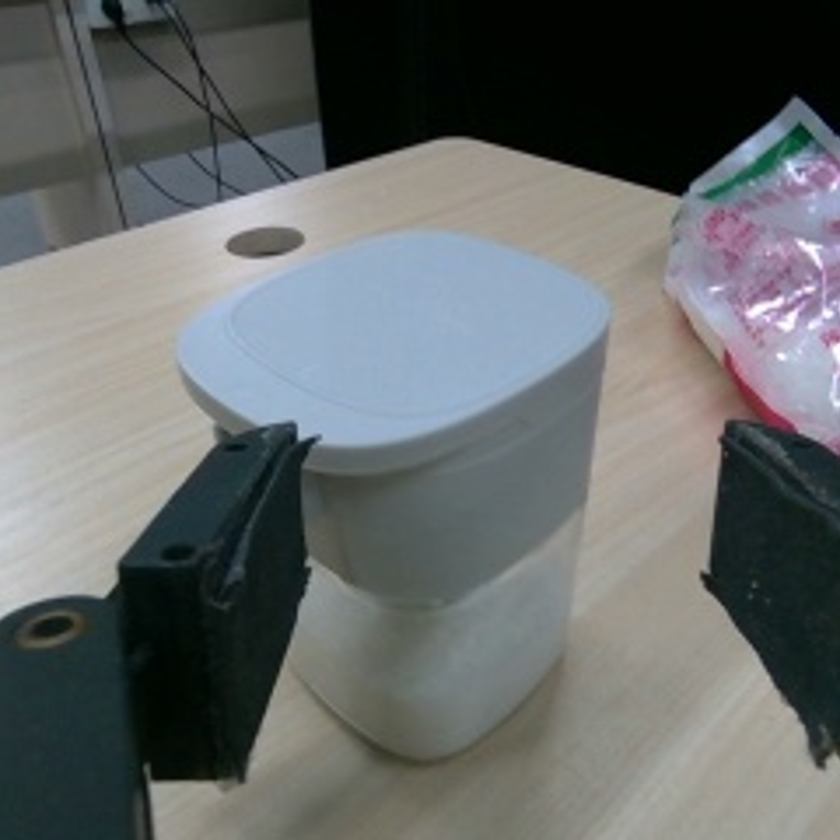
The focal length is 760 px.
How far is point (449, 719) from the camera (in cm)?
19.1
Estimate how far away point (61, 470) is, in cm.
29.9
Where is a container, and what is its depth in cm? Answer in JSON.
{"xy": [411, 509], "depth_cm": 14.6}
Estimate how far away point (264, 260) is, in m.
0.459
